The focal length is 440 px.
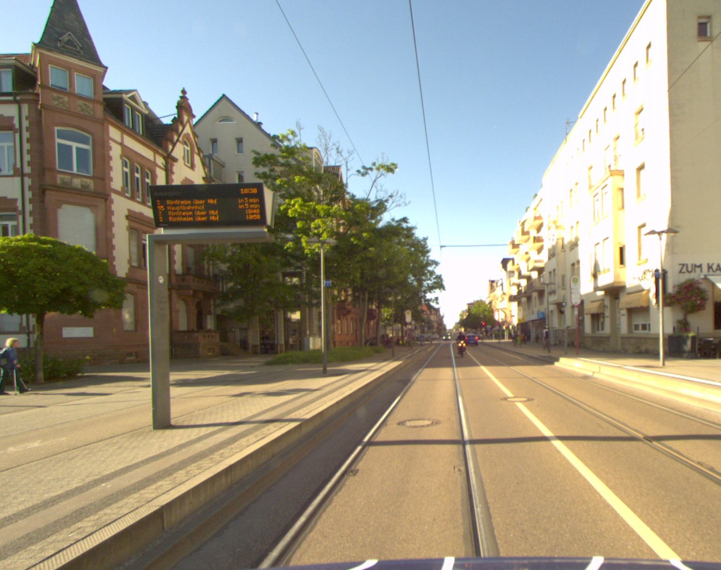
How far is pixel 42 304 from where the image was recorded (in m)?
16.8

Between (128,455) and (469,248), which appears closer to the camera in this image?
(128,455)

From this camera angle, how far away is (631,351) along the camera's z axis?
23.1 meters

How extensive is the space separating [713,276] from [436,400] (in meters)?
16.8

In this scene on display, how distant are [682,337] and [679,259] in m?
3.95

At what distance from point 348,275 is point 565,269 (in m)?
21.7

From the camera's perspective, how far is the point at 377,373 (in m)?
15.0

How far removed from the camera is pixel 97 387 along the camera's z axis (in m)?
16.7

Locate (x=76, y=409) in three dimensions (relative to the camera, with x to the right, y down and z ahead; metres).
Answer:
(-6.57, 3.06, 11.84)

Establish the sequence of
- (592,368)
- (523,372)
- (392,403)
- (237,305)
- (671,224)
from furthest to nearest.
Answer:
(237,305)
(671,224)
(523,372)
(592,368)
(392,403)

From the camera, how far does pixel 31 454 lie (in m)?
6.70

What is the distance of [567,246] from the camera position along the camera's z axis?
37452mm

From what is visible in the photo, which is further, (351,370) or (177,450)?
(351,370)

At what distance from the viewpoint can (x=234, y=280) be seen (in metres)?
33.9

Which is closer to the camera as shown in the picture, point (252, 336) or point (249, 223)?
point (249, 223)

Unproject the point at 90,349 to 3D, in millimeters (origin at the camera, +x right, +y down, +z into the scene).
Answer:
(-13667, 3572, 26224)

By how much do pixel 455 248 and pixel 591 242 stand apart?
17399 mm

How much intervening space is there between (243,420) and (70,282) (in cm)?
1186

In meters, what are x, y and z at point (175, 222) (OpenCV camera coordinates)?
(-2.47, -0.82, 6.97)

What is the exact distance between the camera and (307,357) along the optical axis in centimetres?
2312

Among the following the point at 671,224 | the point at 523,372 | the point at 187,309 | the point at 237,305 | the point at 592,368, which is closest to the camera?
the point at 592,368

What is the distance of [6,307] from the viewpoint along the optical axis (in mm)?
16944

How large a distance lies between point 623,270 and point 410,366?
14.8 m
